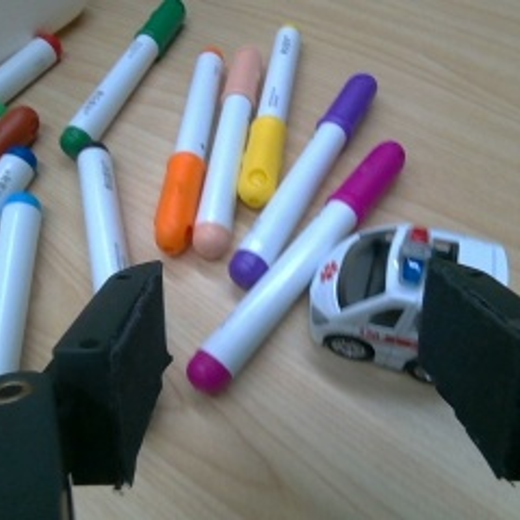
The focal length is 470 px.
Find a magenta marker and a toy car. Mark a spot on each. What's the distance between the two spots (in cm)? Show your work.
Magenta marker: at (297, 265), depth ≈ 17.4 cm
Toy car: at (401, 289), depth ≈ 13.8 cm
Offset in the image plane ≈ 2.8 cm
Depth offset = 17.4 − 13.8 = 3.6 cm
Distance = √(offset in the image plane² + depth offset²) = √(2.8² + 3.6²) = 4.6 cm
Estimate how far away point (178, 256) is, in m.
0.195
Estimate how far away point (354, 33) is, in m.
0.285
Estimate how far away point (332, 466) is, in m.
0.148
